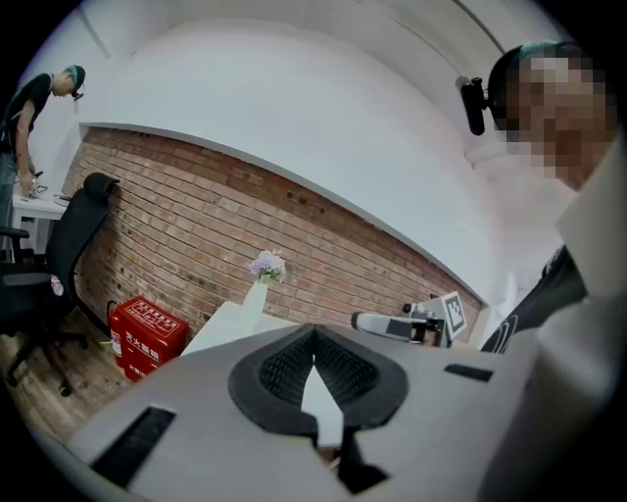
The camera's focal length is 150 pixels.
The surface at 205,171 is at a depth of 63.1cm.
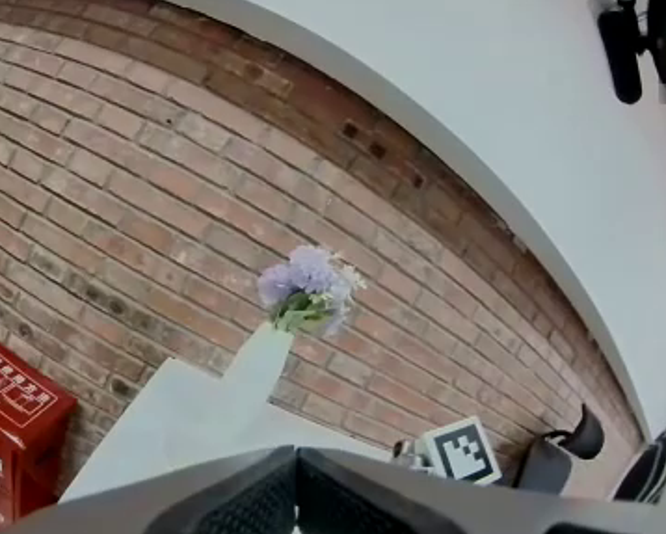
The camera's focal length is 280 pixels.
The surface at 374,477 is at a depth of 7.5cm.
